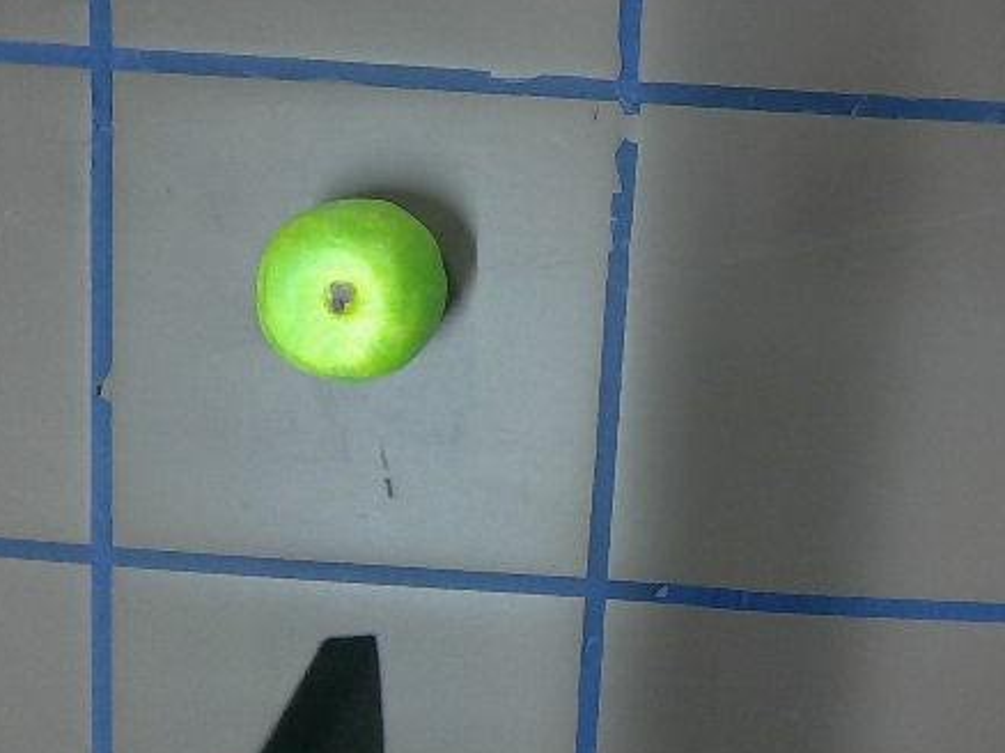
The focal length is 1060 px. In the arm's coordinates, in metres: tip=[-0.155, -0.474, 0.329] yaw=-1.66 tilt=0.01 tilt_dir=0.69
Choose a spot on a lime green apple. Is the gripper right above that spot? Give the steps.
Lime green apple: at (352, 278)
Where the gripper would land: (654, 318)
Offset right in the image ≈ -0.121 m
Offset up in the image ≈ 0.028 m
Image right, in the arm's axes = (cos(yaw), sin(yaw)) = (cos(-1.66), sin(-1.66)) = (-0.089, -0.996)
Image up, in the arm's axes = (-sin(yaw), cos(yaw)) = (0.996, -0.089)
Move = offset right × image right + offset up × image up = -0.121 × (-0.089, -0.996) + 0.028 × (0.996, -0.089) = (0.039, 0.118) m
Goal = tip + move = (-0.155, -0.474) + (0.039, 0.118) = (-0.116, -0.356) m
Distance to move = √(0.039² + 0.118²) = 0.124 m
Lined up (within 0.02 m)? 0.124 ≥ 0.02, so no
